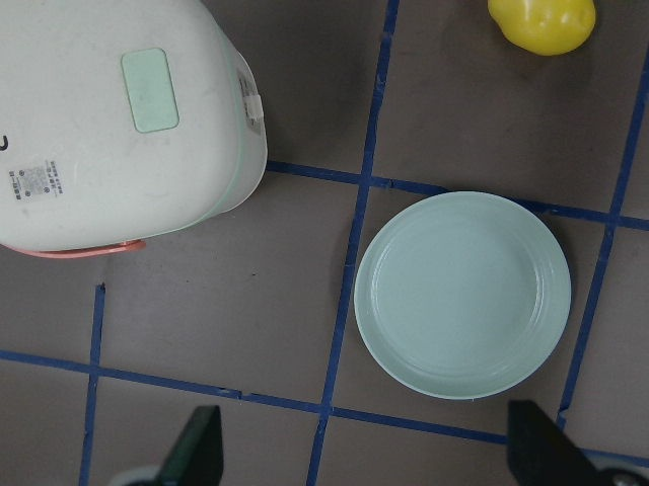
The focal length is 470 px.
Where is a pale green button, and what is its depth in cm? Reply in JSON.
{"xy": [147, 76], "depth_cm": 26.6}
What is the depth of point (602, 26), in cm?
42.4
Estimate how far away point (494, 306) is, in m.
0.459
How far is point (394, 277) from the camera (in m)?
0.456
